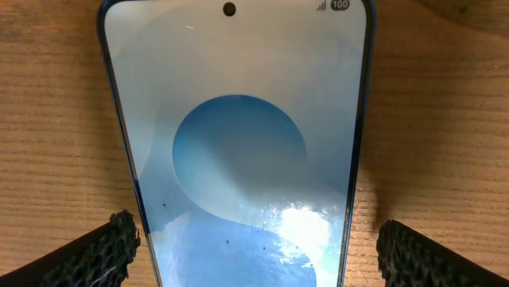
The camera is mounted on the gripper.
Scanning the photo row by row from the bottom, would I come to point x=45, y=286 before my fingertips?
Yes.

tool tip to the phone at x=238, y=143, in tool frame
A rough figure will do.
5 millimetres left, 37 millimetres up and 2 millimetres forward in the gripper frame.

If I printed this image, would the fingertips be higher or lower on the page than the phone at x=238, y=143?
The fingertips are lower in the image.

